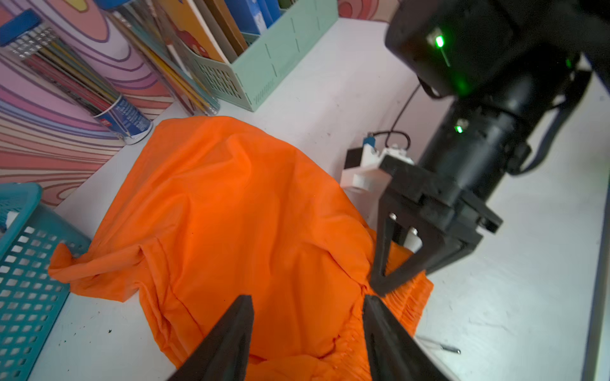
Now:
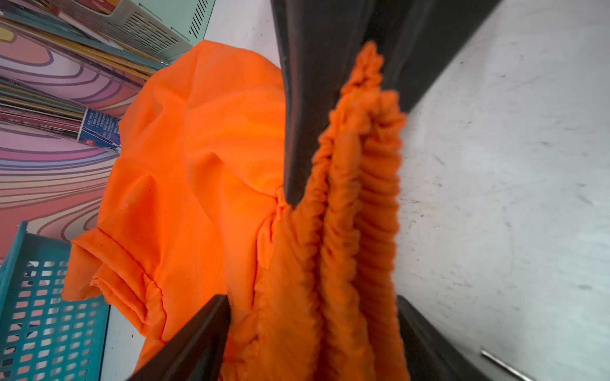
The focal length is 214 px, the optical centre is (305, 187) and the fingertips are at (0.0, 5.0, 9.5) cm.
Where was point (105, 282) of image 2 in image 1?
[145, 287]
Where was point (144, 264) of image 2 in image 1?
[171, 276]
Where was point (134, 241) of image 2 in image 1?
[173, 256]
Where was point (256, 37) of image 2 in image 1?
[309, 142]
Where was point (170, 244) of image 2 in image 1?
[199, 266]
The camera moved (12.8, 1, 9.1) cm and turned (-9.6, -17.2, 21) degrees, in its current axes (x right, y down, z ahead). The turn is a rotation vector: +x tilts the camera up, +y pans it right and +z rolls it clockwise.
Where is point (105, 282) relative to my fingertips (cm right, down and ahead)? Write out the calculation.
Same point in image 1: (145, 287)
Lens distortion: small
Corrected for the turn = (145, 287) rotated by (9.6, 17.2, -21) degrees = (265, 267)
Disparity in x = 265 - 105 = 160 px
Pixels from centre = 265 - 305 = -40 px
Depth = (focal length * move right - pixels from centre * move ahead) / disparity = (214 * 12.8 - (-40) * 9.1) / 160 = (2739.2 - (-364)) / 160 = 3103.2 / 160 = 19.4 cm
Right of the camera ~ -18.3 cm
Down from the camera ~ 8.1 cm
From the fingertips = (right, down, depth) - fingertips = (-18.3, 8.1, 19.4) - (0.0, 5.0, 9.5) = (-18.3, 3.1, 9.9) cm
Between the fingers? no
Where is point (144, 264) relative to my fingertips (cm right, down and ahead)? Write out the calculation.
Same point in image 1: (171, 276)
Lens distortion: small
Corrected for the turn = (171, 276) rotated by (9.6, 17.2, -21) degrees = (279, 254)
Disparity in x = 279 - 144 = 135 px
Pixels from centre = 279 - 305 = -26 px
Depth = (focal length * move right - pixels from centre * move ahead) / disparity = (214 * 12.8 - (-26) * 9.1) / 135 = (2739.2 - (-236.6)) / 135 = 2975.8 / 135 = 22.0 cm
Right of the camera ~ -16.6 cm
Down from the camera ~ 7.4 cm
From the fingertips = (right, down, depth) - fingertips = (-16.6, 7.4, 22.0) - (0.0, 5.0, 9.5) = (-16.6, 2.4, 12.5) cm
Between the fingers? no
